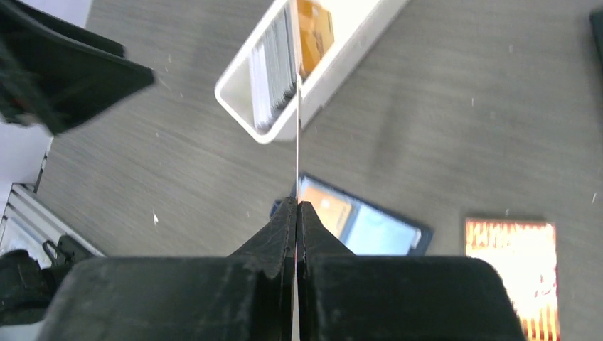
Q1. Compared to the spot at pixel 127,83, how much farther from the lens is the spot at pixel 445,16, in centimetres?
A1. 7.6

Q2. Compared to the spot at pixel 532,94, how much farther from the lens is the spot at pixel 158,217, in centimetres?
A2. 18.0

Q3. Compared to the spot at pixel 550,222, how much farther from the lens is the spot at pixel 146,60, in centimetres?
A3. 22.5

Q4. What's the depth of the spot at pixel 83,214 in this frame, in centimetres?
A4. 53.1

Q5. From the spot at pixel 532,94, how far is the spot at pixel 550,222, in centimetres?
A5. 11.5

